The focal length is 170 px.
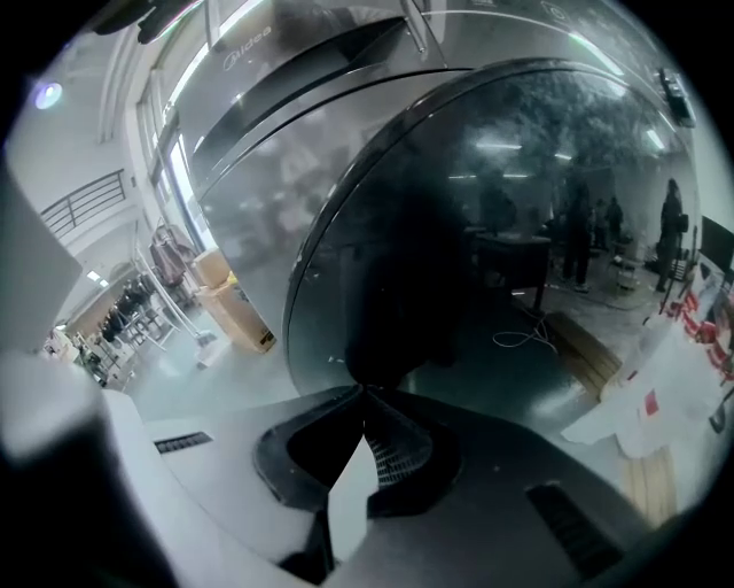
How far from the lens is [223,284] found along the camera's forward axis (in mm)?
847

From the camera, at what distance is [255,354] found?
3.214 feet

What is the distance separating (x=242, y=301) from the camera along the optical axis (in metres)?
0.835

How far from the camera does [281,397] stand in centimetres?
69.8

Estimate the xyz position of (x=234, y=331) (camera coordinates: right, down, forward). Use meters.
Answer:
(-0.841, 0.230, 0.924)

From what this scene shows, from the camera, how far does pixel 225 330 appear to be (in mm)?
1019

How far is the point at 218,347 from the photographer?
1.086 metres

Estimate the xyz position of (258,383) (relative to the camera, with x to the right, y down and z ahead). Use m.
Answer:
(-0.591, 0.479, 0.789)

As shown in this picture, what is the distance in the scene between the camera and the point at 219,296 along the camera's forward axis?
742 millimetres

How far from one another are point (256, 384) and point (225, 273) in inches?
27.27

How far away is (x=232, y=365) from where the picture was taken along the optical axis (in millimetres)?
927

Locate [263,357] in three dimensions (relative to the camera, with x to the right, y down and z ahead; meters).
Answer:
(-0.642, 0.387, 0.937)

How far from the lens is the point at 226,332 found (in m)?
1.032
